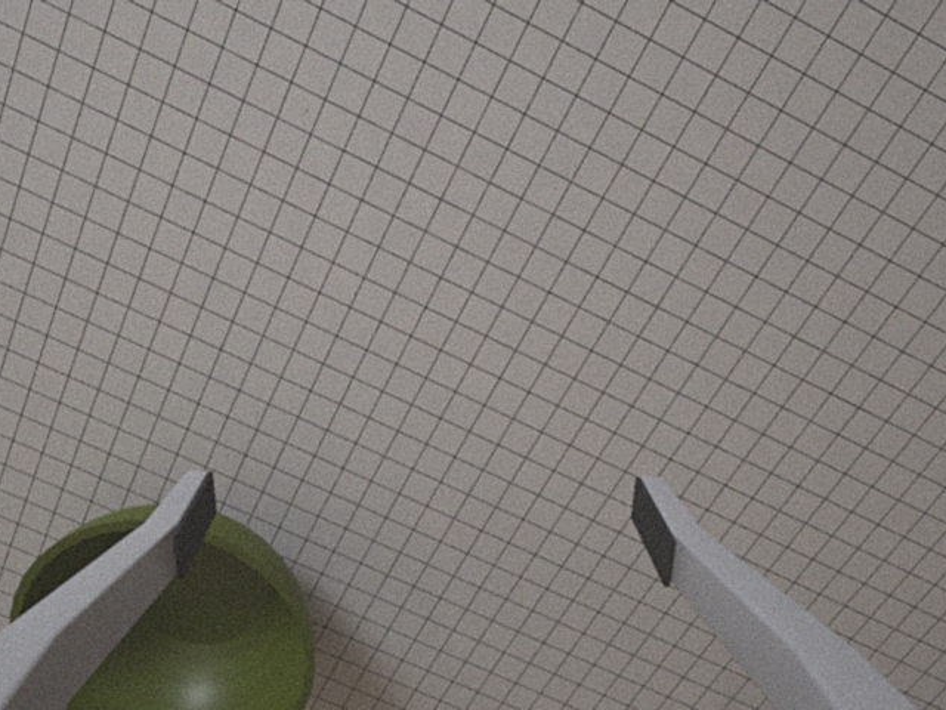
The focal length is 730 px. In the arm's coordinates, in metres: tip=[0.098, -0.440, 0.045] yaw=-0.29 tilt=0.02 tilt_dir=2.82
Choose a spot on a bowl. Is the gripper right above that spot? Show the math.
Bowl: at (194, 624)
Where the gripper would land: (428, 382)
Offset right in the image ≈ -0.082 m
Offset up in the image ≈ -0.092 m
Image right, in the arm's axes = (cos(yaw), sin(yaw)) = (cos(-0.29), sin(-0.29)) = (0.958, -0.286)
Image up, in the arm's axes = (-sin(yaw), cos(yaw)) = (0.286, 0.958)
Move = offset right · image right + offset up · image up = -0.082 · (0.958, -0.286) + (-0.092) · (0.286, 0.958) = (-0.105, -0.065) m
Goal = tip + move = (0.098, -0.440) + (-0.105, -0.065) = (-0.007, -0.505) m
Length of the move = √((-0.105)² + (-0.065)²) = 0.123 m
Lined up (within 0.02 m)? 0.123 ≥ 0.02, so no
